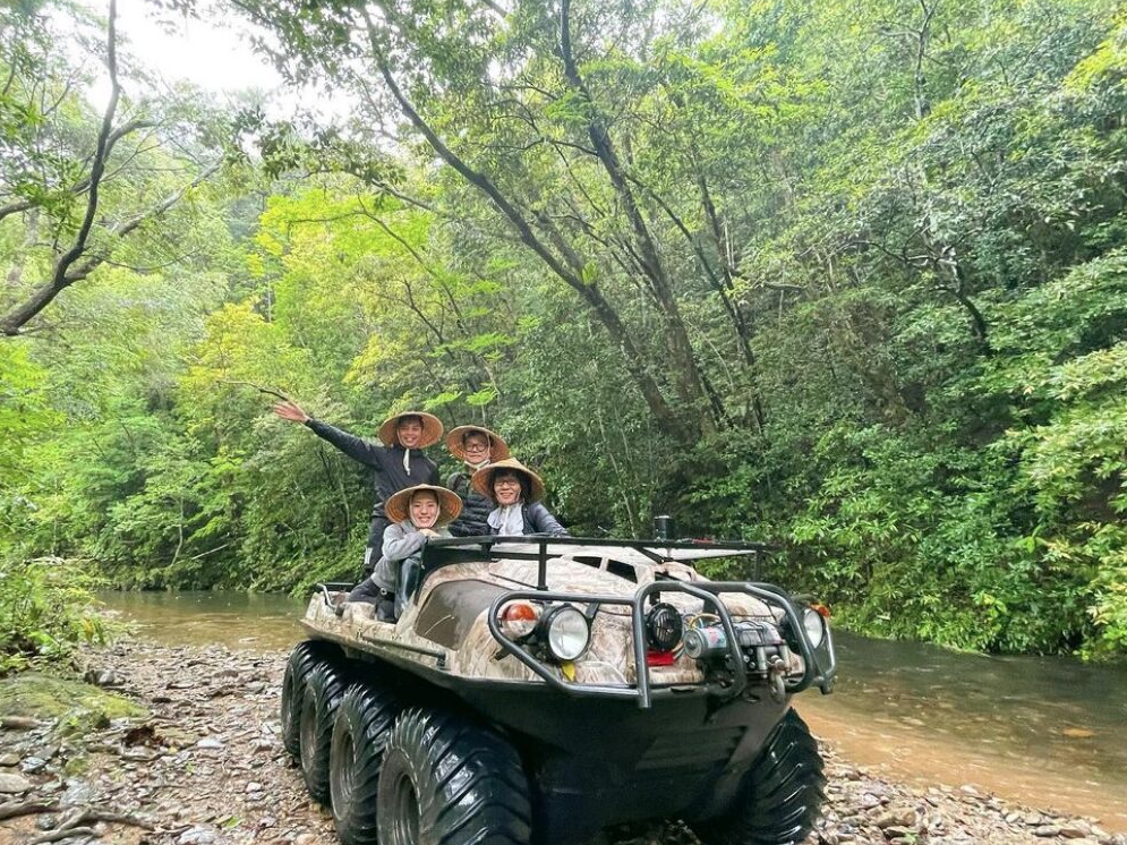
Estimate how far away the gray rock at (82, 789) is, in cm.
451.6
